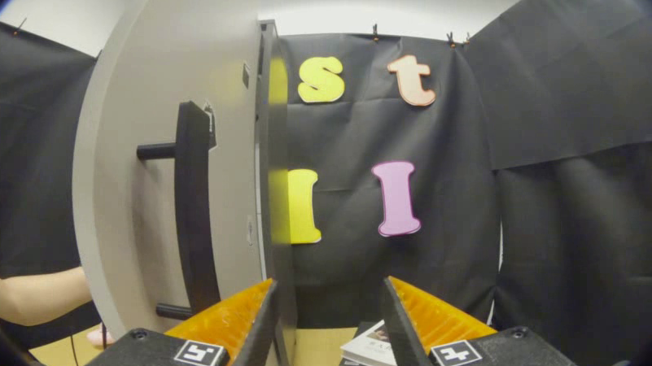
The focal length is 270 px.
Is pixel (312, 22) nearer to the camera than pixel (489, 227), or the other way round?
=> pixel (489, 227)
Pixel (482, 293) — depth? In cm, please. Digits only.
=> 78
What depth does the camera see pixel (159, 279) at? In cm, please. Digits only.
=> 11
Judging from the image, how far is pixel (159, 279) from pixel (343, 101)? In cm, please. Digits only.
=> 90
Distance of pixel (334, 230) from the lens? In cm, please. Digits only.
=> 85
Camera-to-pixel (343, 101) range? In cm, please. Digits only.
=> 90
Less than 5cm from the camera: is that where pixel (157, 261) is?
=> no
